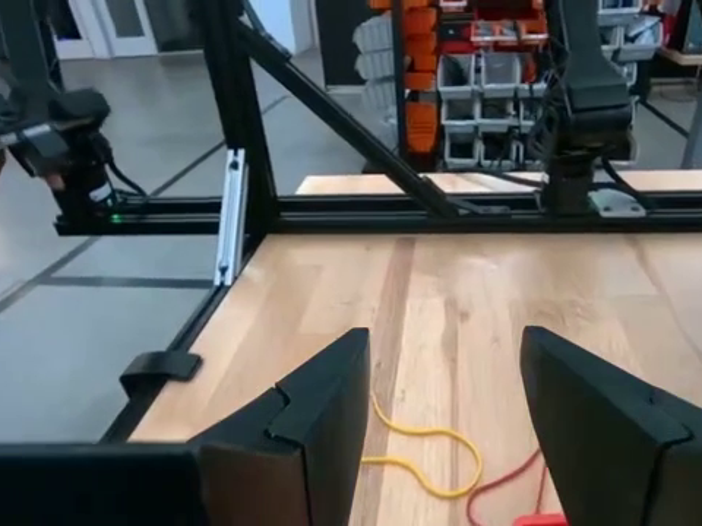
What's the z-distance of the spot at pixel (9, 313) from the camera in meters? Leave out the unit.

2.06

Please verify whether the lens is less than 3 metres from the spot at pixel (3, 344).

yes

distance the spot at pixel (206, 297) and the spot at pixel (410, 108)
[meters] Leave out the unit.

2.21

